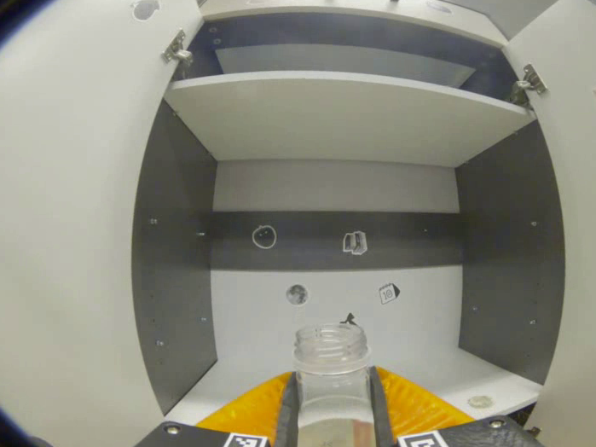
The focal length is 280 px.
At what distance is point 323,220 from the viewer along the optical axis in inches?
19.67

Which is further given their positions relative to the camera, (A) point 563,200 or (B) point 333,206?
(B) point 333,206

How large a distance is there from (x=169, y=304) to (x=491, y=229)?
0.517 metres

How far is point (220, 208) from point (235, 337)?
273 mm

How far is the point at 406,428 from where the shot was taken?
0.241ft

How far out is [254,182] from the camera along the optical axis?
50.4cm

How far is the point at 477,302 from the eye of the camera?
416 mm

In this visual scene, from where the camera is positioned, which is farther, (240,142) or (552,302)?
(240,142)

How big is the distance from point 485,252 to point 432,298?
5.94 inches

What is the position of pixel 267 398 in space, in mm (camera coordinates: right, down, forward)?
(-19, 98, 109)

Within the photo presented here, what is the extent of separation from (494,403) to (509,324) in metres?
0.155

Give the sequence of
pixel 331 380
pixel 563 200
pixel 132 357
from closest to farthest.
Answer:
pixel 331 380 → pixel 132 357 → pixel 563 200

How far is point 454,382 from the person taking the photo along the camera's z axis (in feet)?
1.033

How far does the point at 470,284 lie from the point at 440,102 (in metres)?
0.392

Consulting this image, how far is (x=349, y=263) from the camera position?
19.40 inches

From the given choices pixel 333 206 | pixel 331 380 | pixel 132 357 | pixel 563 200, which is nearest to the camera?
pixel 331 380

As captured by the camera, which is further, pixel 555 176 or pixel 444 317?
pixel 444 317

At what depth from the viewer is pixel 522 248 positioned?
30.5cm

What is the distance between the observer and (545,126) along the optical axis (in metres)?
0.231

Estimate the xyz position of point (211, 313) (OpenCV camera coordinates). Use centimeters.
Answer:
(-16.2, 18.2, 45.4)

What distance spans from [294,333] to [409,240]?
0.990ft

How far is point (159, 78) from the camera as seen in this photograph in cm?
22.4

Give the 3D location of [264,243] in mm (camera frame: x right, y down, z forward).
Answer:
(-60, 41, 488)
